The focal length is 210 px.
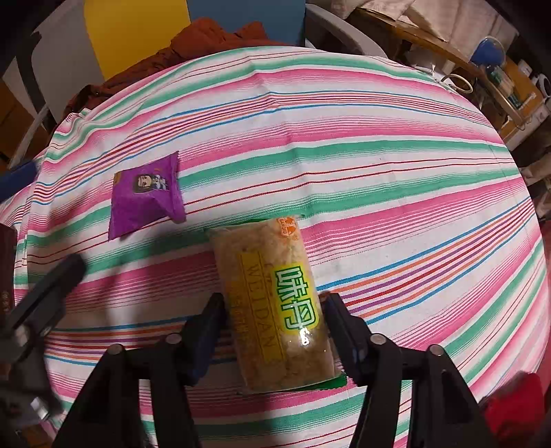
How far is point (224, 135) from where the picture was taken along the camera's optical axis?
166mm

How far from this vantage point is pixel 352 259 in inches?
5.37

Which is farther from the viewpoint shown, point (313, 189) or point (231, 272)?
point (313, 189)

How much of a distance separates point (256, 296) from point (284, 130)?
0.140 meters

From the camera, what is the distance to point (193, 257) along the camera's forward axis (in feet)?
0.449

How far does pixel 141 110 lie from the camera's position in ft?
0.598

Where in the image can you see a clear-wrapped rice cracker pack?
(276, 307)

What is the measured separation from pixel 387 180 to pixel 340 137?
55 millimetres

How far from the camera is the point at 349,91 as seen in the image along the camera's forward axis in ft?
0.604

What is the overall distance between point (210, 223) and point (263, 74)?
0.187 meters

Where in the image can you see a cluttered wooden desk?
(448, 52)

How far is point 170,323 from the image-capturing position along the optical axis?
0.408 ft

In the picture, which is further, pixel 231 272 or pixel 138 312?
pixel 138 312

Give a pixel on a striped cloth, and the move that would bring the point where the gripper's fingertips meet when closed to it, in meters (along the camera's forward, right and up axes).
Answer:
[344, 114], offset (0.044, 0.067, 0.161)

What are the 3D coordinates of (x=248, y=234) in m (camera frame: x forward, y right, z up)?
(0.107, -0.013, 0.003)

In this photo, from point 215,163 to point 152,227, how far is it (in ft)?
0.232

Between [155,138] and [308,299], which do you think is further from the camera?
[155,138]

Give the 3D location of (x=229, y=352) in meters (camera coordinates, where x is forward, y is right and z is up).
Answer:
(0.117, -0.028, -0.069)

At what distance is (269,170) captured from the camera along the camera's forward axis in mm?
154

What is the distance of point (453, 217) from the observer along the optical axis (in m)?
0.143
